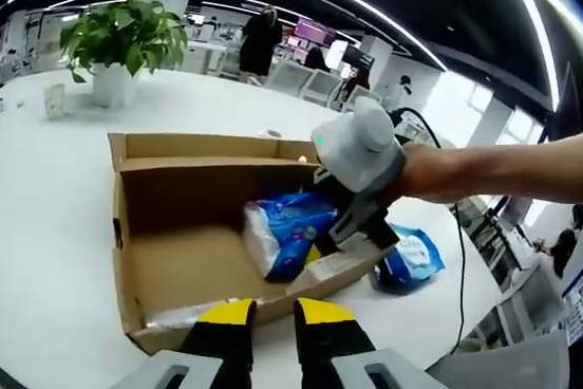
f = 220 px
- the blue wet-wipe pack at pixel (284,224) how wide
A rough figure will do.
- About 95 mm
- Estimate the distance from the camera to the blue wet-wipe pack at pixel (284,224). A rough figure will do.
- About 257 mm
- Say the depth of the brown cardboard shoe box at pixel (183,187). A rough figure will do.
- About 237 mm
